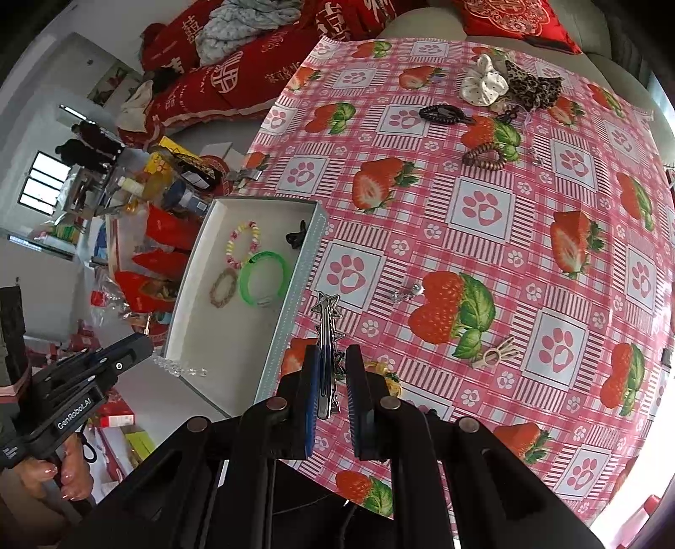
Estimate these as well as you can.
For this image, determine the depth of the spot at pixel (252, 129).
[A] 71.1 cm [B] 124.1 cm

[B] 124.1 cm

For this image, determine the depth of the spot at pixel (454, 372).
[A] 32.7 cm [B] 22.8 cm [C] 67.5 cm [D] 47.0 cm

[B] 22.8 cm

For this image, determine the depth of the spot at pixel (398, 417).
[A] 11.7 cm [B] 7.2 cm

[B] 7.2 cm

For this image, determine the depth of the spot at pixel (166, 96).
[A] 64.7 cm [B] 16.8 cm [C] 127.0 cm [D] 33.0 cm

[C] 127.0 cm

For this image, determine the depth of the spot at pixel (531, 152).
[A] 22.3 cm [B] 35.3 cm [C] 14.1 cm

[A] 22.3 cm

